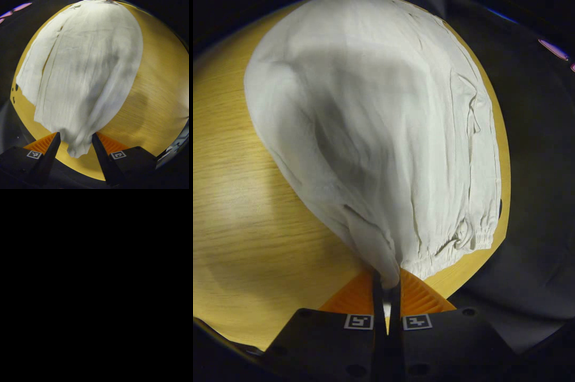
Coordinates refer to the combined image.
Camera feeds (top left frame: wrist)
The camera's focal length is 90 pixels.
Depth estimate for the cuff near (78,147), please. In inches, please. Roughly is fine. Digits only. 5
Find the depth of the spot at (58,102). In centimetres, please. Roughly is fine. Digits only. 17
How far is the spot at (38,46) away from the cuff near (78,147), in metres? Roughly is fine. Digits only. 0.38
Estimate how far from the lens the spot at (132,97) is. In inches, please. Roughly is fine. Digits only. 5
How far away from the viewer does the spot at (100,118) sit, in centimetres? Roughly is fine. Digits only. 13
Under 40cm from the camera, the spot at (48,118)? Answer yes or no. yes
